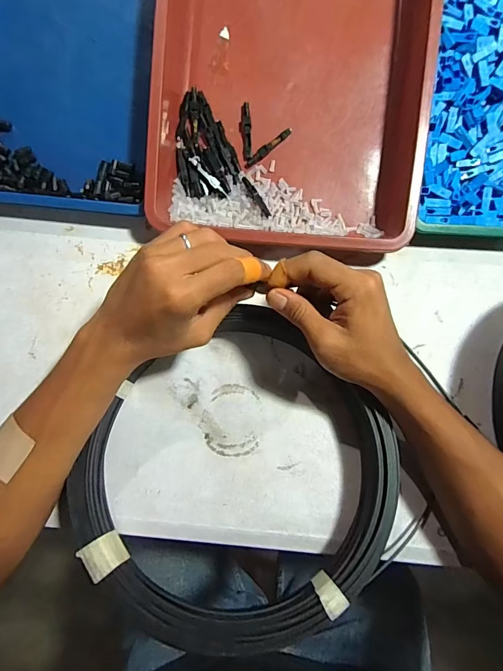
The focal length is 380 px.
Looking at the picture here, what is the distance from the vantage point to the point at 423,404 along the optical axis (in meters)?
0.282

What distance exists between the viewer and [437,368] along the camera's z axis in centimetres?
36.8

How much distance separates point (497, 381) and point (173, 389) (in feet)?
0.978

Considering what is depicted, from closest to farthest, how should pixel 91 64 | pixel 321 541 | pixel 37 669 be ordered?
pixel 321 541, pixel 91 64, pixel 37 669

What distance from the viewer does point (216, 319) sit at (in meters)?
0.302

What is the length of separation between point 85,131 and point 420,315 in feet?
1.360

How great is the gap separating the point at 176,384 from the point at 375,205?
0.285 m

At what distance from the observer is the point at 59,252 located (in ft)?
1.337

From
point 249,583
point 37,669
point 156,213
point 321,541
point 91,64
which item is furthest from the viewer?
point 37,669

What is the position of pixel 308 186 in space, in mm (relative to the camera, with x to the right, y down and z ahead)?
(63, -164, 417)

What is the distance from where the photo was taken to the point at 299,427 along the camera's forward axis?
350 millimetres

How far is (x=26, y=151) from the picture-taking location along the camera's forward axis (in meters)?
0.423

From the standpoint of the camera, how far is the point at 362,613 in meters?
0.418

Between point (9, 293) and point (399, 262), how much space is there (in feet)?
1.351

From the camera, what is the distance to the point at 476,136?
0.399 m

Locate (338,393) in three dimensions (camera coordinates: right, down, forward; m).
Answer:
(0.082, 0.054, 0.355)

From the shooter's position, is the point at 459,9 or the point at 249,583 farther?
the point at 249,583

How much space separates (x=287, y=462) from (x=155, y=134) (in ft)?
1.098

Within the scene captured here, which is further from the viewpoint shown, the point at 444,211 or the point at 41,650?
the point at 41,650

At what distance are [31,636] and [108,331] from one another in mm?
995

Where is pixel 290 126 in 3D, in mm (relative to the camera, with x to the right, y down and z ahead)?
(42, -226, 410)

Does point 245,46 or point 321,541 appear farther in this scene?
point 245,46

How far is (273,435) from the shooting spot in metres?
0.347
